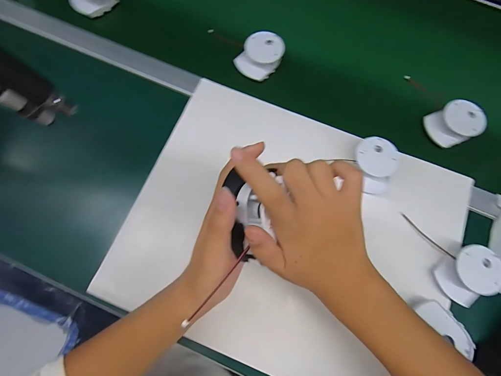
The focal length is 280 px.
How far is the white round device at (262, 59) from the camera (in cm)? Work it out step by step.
Opposite edges: (274, 33), (247, 77)
Real size ≈ 9.1 cm
Apparent size = √((274 − 247)² + (77 − 33)²) = 52 px
Depth = focal length × real size / apparent size = 280 × 9.1 / 52 = 49.0 cm
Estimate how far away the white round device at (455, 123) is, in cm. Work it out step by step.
Opposite edges: (428, 136), (482, 109)
Real size ≈ 9.9 cm
Apparent size = √((482 − 428)² + (136 − 109)²) = 60 px
Depth = focal length × real size / apparent size = 280 × 9.9 / 60 = 46.2 cm
